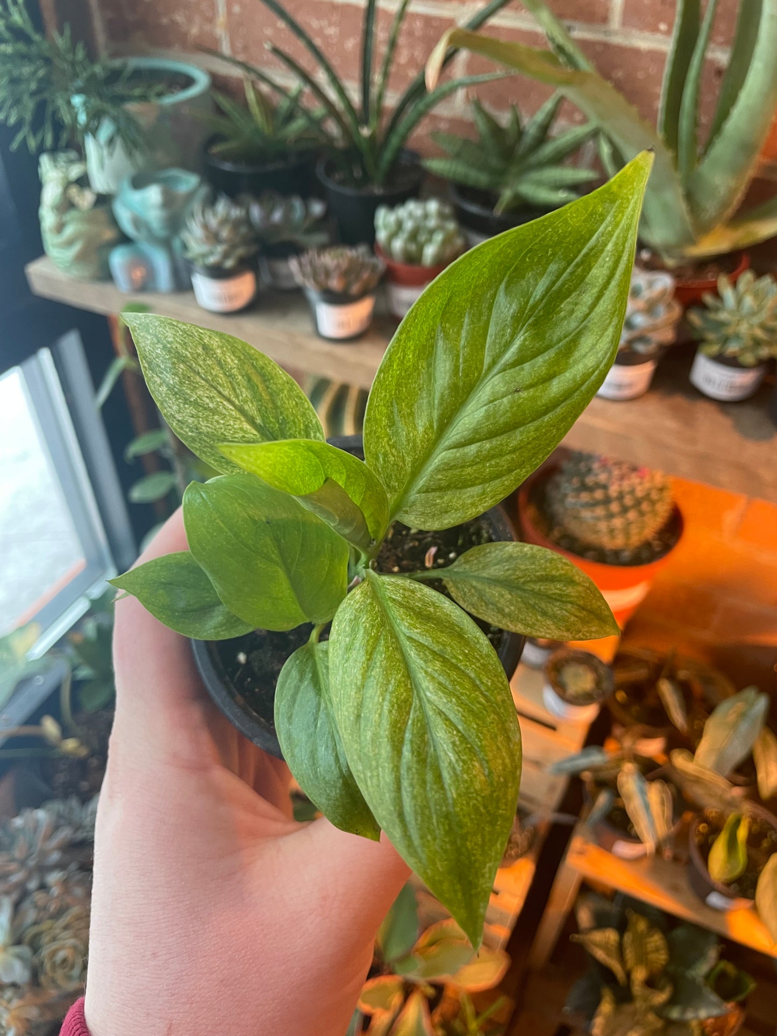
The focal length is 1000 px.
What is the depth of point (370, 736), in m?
0.44
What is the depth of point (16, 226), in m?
0.99
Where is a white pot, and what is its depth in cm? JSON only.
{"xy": [724, 379], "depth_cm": 77.6}
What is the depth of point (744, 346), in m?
0.75
